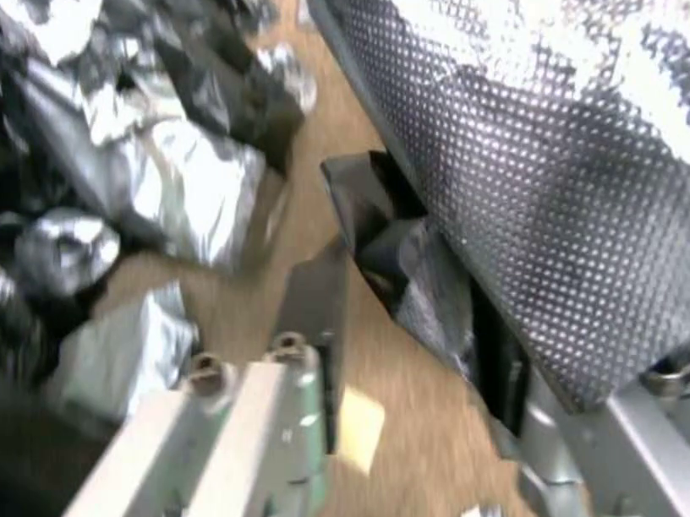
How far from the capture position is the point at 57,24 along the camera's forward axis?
233mm

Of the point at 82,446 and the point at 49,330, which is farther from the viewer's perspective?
the point at 49,330

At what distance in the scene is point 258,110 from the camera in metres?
0.305

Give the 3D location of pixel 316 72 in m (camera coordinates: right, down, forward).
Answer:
(-0.029, -0.145, 0.431)

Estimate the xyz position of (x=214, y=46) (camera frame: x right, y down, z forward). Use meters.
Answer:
(-0.106, -0.129, 0.338)

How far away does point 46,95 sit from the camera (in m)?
0.237

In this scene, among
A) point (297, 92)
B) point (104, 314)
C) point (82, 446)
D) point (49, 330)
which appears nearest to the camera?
point (82, 446)

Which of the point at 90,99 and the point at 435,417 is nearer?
the point at 90,99

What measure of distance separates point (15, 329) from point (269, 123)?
18.4 cm

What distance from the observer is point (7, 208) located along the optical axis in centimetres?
27.9

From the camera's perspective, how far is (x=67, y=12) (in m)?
0.235

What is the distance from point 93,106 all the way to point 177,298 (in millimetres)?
131

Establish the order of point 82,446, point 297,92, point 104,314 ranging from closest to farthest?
1. point 82,446
2. point 104,314
3. point 297,92

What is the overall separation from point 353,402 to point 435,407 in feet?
0.213

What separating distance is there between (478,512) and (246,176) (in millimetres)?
249

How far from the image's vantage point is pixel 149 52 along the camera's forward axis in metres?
0.258

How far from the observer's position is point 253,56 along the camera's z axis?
0.367 metres

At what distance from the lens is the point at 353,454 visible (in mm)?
315

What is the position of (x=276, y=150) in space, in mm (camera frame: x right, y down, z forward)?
(-55, -65, 338)

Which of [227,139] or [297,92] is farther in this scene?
[297,92]

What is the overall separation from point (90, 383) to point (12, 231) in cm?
9.4

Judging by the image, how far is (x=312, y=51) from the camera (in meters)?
0.438

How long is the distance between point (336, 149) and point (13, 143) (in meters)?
0.244
